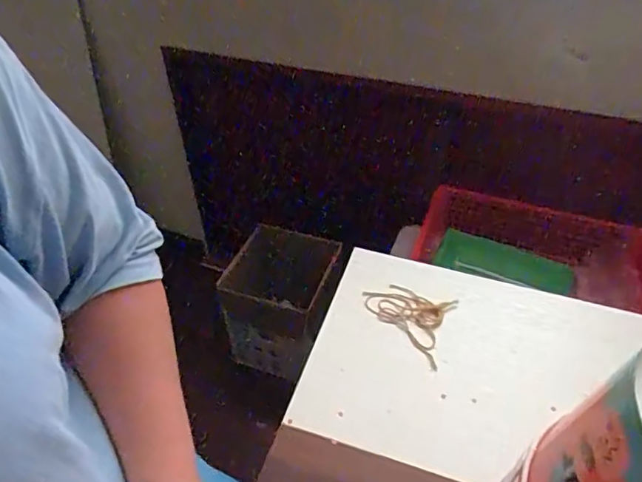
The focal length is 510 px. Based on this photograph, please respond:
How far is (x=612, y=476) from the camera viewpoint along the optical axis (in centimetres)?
25.4

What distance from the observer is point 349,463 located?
52.3 centimetres

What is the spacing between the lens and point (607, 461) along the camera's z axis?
0.843 ft

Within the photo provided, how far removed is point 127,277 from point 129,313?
0.025 meters

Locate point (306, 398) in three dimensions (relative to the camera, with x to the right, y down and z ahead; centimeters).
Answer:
(-1.6, 17.4, 56.8)

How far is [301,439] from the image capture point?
53.9 cm

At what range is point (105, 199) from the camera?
357mm

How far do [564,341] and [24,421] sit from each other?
607 millimetres

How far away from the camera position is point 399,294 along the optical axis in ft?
2.213

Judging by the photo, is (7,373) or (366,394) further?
(366,394)

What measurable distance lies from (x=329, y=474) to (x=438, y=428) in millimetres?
127

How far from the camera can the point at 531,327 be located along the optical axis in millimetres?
658

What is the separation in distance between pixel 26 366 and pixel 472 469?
0.443 metres

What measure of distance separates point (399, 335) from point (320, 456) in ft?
0.582

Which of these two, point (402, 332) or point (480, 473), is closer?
point (480, 473)

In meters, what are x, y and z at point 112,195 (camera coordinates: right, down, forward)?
(-0.146, -0.032, 0.361)

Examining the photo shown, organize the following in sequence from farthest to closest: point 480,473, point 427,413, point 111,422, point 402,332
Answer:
point 402,332, point 427,413, point 480,473, point 111,422

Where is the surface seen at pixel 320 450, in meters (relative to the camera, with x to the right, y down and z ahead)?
(0.000, 0.217, 0.532)

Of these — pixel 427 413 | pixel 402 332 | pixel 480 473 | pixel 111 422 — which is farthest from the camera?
pixel 402 332

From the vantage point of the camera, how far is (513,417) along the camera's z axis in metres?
0.564

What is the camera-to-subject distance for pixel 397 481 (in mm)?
510

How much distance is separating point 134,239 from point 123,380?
0.318 ft

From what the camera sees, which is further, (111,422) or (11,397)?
(111,422)
